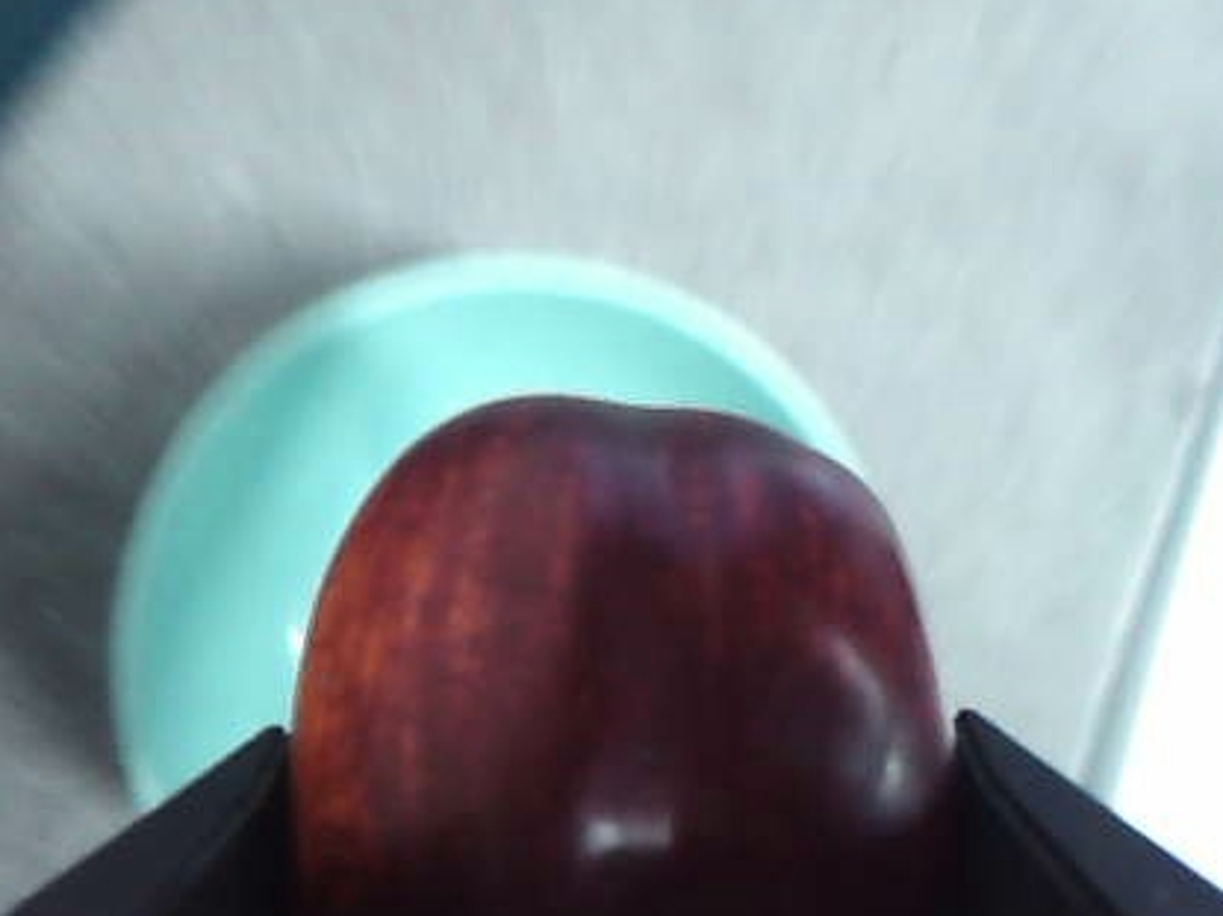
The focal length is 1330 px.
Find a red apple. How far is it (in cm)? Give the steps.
Position in the image: (620, 752)
Edge pixels: (293, 746), (947, 746)
Size in pixels = 947 - 293 = 654 px
True size ~ 5.3 cm
Distance from the camera = focal length * true size / size in pixels = 1330 * 5.3 / 654 = 10.8 cm
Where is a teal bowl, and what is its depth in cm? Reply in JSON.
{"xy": [502, 310], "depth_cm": 22.0}
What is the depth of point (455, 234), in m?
0.274
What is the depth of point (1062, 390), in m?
0.313
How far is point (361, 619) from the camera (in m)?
0.110
